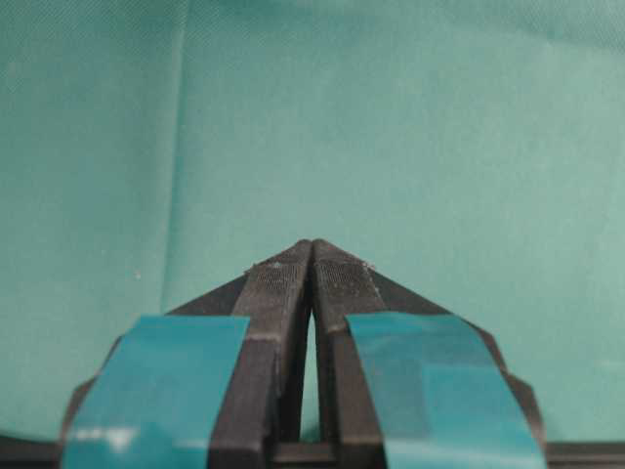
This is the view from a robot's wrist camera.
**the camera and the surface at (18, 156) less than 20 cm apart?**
No.

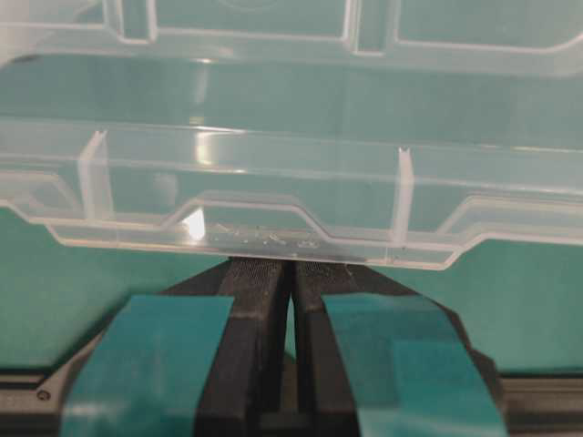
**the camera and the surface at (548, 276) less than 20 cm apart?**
No.

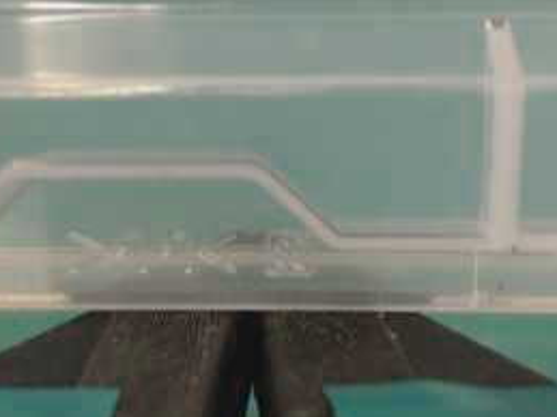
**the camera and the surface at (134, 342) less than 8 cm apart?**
No.

